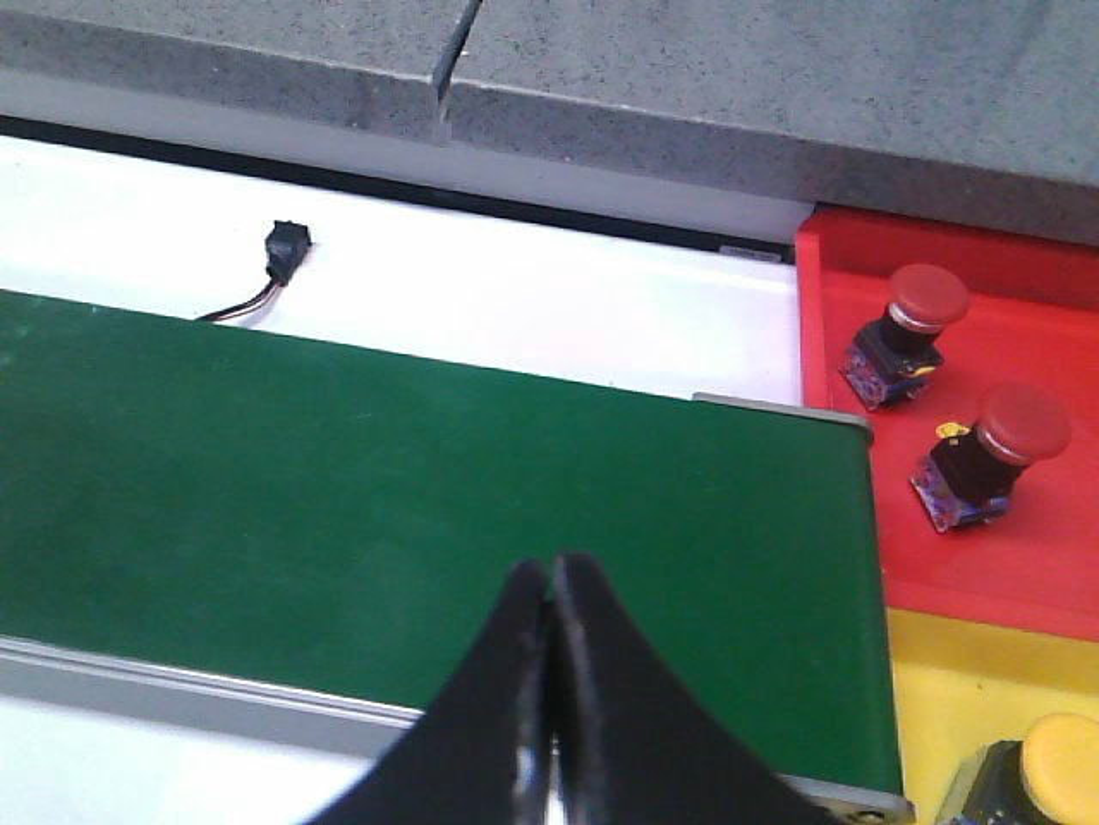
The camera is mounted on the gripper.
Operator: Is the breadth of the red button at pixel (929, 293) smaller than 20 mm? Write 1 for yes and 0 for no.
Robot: 0
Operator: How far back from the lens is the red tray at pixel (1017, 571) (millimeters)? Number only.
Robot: 400
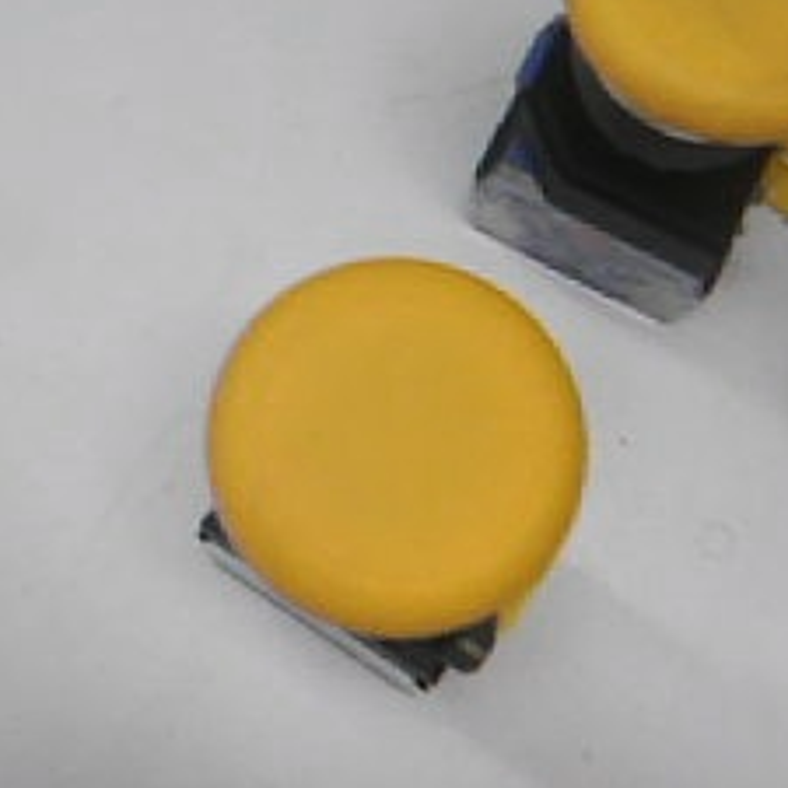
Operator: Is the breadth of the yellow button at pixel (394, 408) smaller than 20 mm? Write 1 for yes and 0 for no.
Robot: 0
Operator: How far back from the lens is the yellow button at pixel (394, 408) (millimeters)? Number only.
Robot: 171
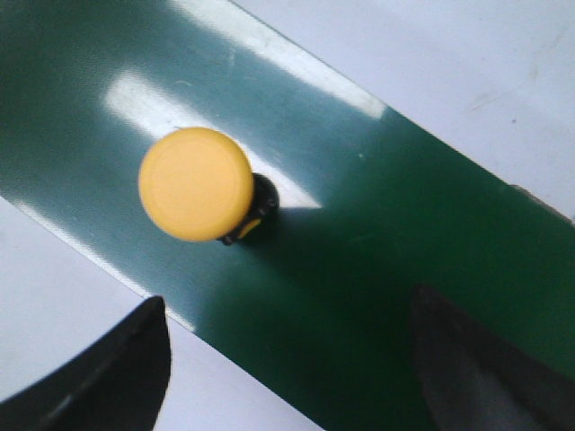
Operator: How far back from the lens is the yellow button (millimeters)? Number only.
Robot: 121
